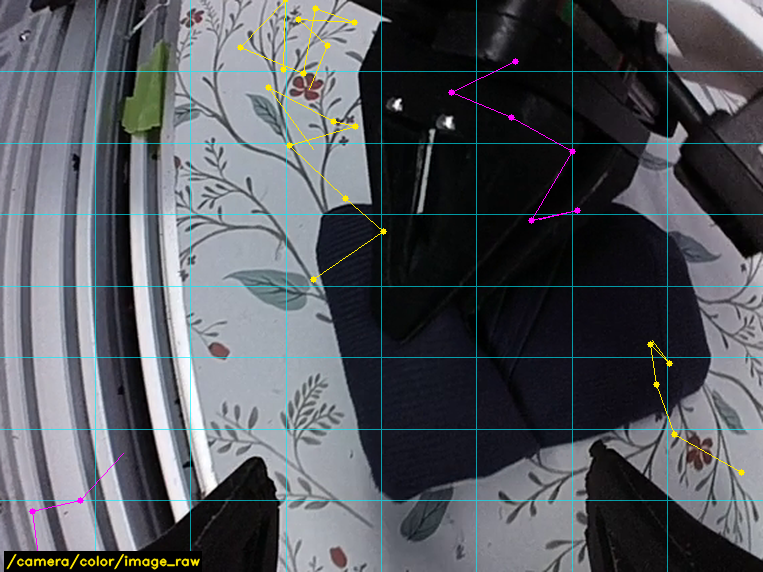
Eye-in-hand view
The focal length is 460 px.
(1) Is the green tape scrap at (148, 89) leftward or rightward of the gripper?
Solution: Left.
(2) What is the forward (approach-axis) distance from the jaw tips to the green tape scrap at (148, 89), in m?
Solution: 0.162 m.
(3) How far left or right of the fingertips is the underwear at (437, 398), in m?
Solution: Right by 0.002 m.
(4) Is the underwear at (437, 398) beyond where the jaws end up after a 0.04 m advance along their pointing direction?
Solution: No.
